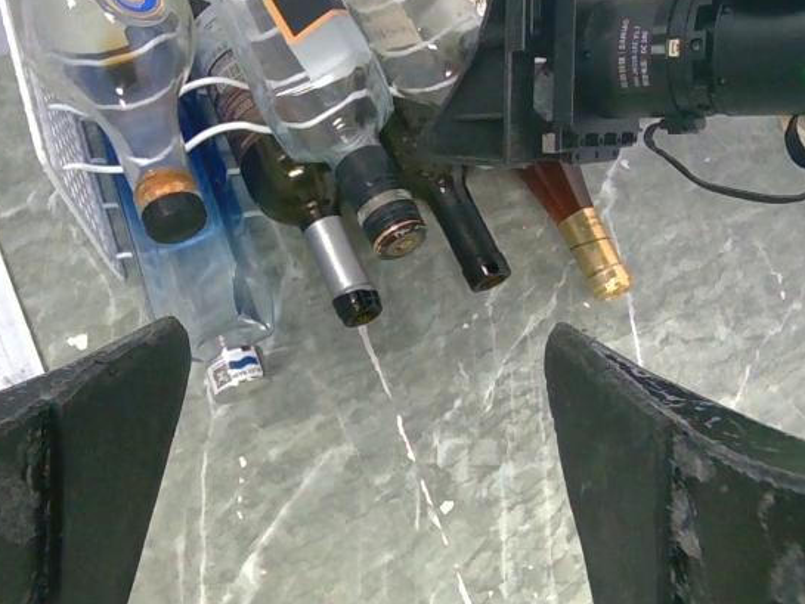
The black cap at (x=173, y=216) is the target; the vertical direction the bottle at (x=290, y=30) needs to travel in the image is down.
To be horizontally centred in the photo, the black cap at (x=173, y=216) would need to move right.
